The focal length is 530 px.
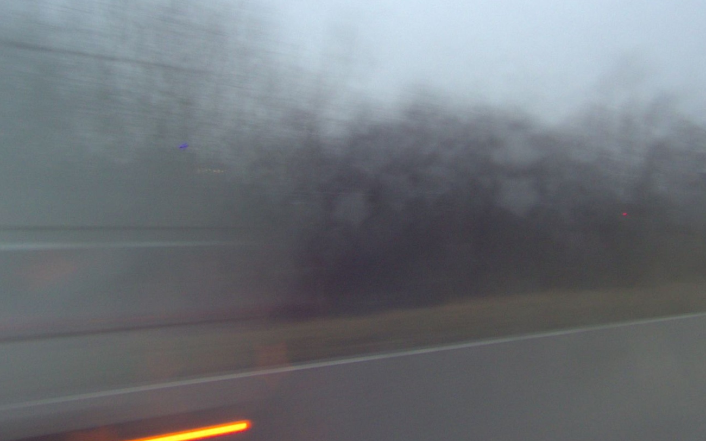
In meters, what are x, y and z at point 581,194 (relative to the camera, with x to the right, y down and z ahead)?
(6.63, -0.74, 15.48)

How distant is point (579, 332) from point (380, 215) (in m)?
5.78

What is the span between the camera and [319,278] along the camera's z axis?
7.89 feet

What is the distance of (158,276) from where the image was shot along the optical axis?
6.76 ft

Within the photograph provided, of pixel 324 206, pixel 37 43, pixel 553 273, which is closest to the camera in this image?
pixel 37 43

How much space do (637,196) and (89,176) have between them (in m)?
19.2

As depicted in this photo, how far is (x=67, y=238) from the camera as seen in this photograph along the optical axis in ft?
6.17

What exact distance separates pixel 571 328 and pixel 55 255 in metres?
7.09

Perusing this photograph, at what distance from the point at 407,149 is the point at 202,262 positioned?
3.73 ft

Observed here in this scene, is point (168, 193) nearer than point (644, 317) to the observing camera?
Yes

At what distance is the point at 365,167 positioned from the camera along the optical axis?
8.50 feet

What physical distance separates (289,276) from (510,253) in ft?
39.4

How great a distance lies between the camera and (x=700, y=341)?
22.6ft

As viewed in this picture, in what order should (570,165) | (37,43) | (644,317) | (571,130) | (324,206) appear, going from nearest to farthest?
1. (37,43)
2. (324,206)
3. (644,317)
4. (570,165)
5. (571,130)

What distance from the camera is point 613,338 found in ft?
22.6

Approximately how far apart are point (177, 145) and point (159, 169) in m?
0.12

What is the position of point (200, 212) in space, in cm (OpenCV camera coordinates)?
(-62, -3, 216)

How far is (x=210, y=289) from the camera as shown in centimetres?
215

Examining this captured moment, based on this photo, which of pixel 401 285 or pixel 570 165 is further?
pixel 570 165

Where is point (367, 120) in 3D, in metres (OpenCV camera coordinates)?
(0.07, -0.47, 2.62)

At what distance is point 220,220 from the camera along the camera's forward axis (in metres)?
2.20

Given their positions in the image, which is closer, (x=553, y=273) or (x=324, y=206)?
(x=324, y=206)

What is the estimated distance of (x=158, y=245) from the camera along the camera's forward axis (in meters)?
2.06
